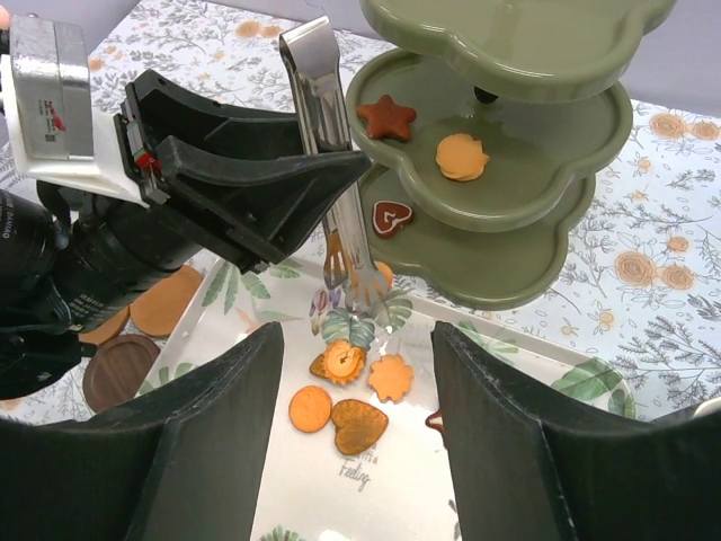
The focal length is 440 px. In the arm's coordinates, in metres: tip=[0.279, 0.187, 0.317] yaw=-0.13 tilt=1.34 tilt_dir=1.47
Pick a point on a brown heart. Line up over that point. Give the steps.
Brown heart: at (362, 423)
Where the gripper would land: (402, 436)
Offset right in the image: about -0.037 m
Offset up in the image: about 0.011 m
Image right, in the arm's axes = (cos(yaw), sin(yaw)) = (cos(-0.13), sin(-0.13)) = (0.992, -0.130)
Image up, in the arm's axes = (-sin(yaw), cos(yaw)) = (0.130, 0.992)
Move = offset right * image right + offset up * image up = -0.037 * (0.992, -0.130) + 0.011 * (0.130, 0.992) = (-0.035, 0.016) m
New position = tip + move = (0.279, 0.187) + (-0.035, 0.016) = (0.244, 0.203) m
Distance to move = sqrt((-0.035)^2 + 0.016^2) = 0.038 m
Lined up before moving (within 0.02 m)? 0.038 >= 0.02, so no
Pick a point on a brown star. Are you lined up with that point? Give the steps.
Brown star: at (389, 118)
Where the gripper would land: (402, 436)
Offset right in the image: about 0.005 m (measured parallel to the ground, though from here the point appears left of the landing spot)
Offset up in the image: about 0.236 m
Image right, in the arm's axes = (cos(yaw), sin(yaw)) = (cos(-0.13), sin(-0.13)) = (0.992, -0.130)
Image up, in the arm's axes = (-sin(yaw), cos(yaw)) = (0.130, 0.992)
Move = offset right * image right + offset up * image up = 0.005 * (0.992, -0.130) + 0.236 * (0.130, 0.992) = (0.036, 0.233) m
New position = tip + move = (0.279, 0.187) + (0.036, 0.233) = (0.315, 0.420) m
Distance to move = sqrt(0.036^2 + 0.233^2) = 0.236 m
Lined up (within 0.02 m)? 0.236 >= 0.02, so no
